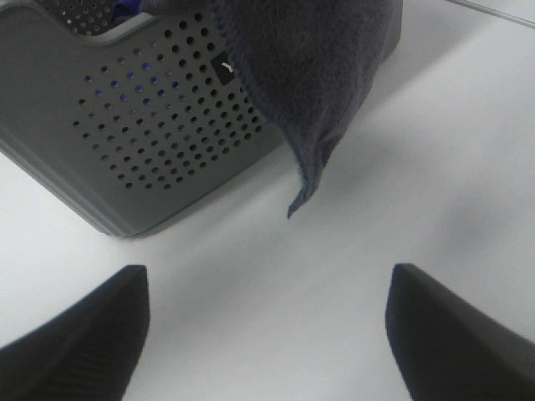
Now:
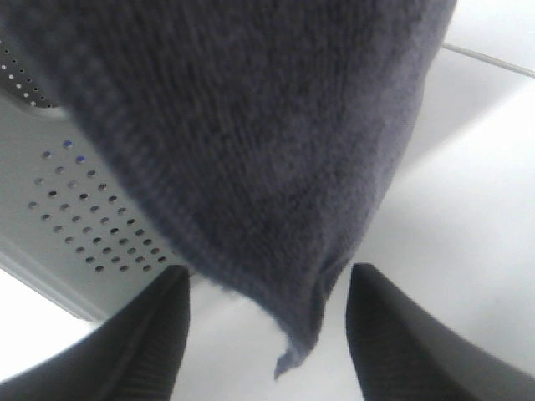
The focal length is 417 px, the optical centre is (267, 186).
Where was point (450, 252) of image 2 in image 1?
[424, 167]
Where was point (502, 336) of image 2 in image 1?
[464, 228]
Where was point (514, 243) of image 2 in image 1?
[477, 157]
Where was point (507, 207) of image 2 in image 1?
[473, 129]
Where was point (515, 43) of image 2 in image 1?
out of view
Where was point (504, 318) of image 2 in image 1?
[466, 215]
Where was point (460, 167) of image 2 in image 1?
[434, 98]
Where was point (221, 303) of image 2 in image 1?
[229, 220]
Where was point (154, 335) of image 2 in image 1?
on the gripper
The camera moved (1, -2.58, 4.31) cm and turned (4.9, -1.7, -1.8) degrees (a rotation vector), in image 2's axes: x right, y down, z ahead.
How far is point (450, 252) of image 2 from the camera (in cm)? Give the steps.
Same point in image 1: (424, 167)
Lens distortion: small
Without the rotation = (424, 167) rotated by (-4.9, 1.7, 1.8) degrees = (438, 208)
Disparity in y = 208 - 252 = -44 px
Pixels from centre = 208 - 186 = 22 px
Depth = (focal length * move down - pixels from centre * move ahead) / disparity = (417 * (-2.58) - 22 * 4.31) / (-44) = (-1075.86 - 94.82) / (-44) = -1170.68 / (-44) = 26.6 cm
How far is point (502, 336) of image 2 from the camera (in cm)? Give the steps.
Same point in image 1: (464, 228)
Lens distortion: small
Without the rotation = (464, 228) rotated by (-4.9, 1.7, 1.8) degrees = (480, 272)
Disparity in y = 272 - 336 = -64 px
Pixels from centre = 272 - 186 = 86 px
Depth = (focal length * move down - pixels from centre * move ahead) / disparity = (417 * (-2.58) - 86 * 4.31) / (-64) = (-1075.86 - 370.66) / (-64) = -1446.52 / (-64) = 22.6 cm
